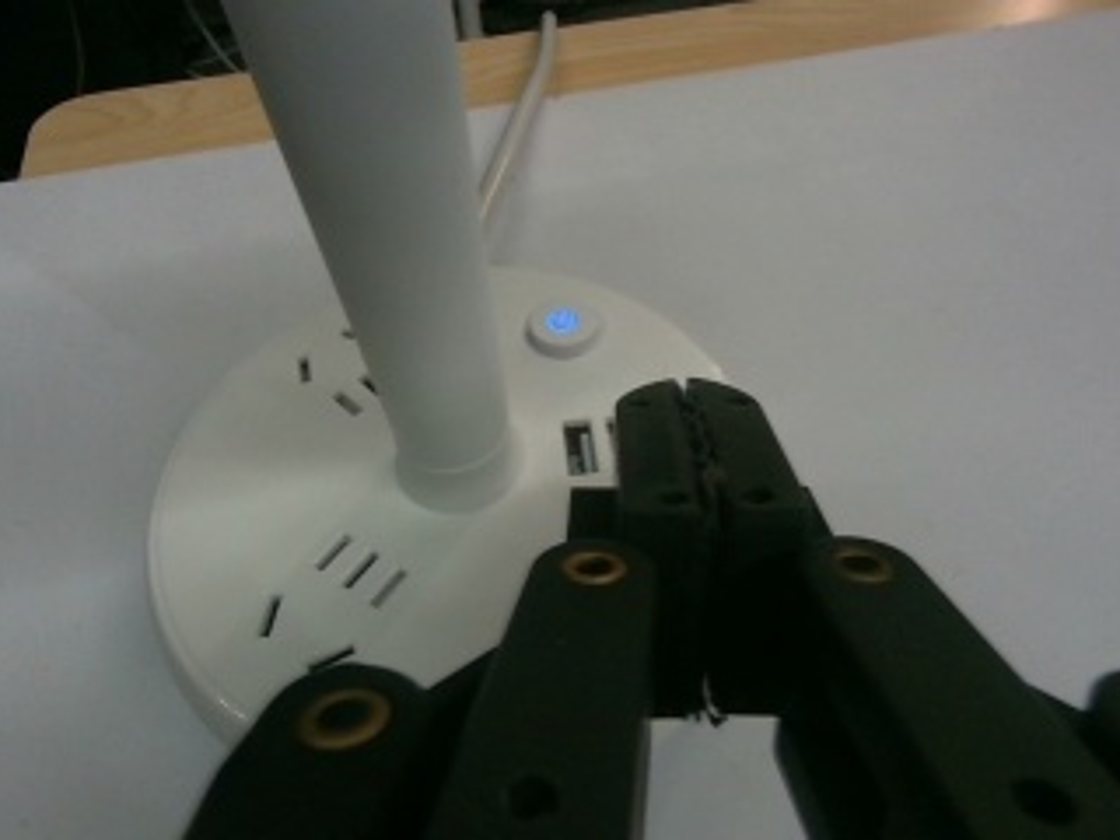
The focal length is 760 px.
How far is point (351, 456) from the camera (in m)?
0.15
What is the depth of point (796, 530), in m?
0.08
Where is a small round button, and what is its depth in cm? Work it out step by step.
Pixel: (565, 323)
Edge pixels: (526, 329), (600, 329)
Apparent size = 600 − 526 = 74 px
Actual size ≈ 1.6 cm
Depth = focal length × actual size / apparent size = 760 × 1.6 / 74 = 16.4 cm
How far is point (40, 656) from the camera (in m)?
0.15
